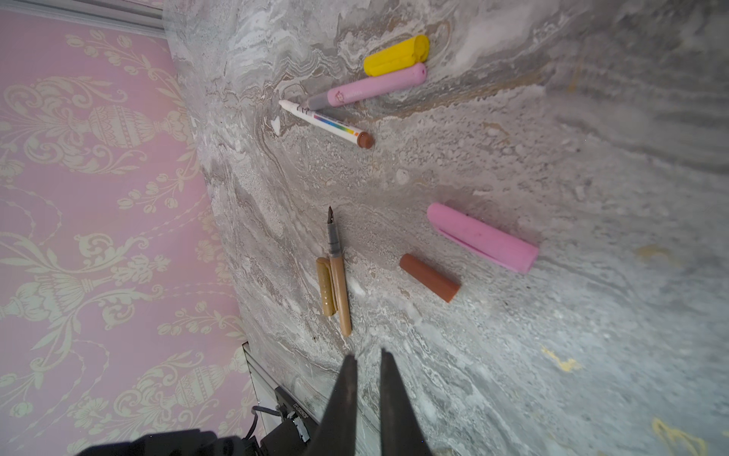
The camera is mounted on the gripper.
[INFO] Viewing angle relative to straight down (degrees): 49
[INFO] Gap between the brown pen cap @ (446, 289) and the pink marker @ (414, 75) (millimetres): 97
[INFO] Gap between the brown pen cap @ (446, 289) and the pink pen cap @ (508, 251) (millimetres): 27
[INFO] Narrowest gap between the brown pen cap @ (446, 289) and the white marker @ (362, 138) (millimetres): 75
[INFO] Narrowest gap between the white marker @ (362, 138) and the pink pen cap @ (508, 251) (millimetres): 62
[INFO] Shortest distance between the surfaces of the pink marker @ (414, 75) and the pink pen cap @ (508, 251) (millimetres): 63
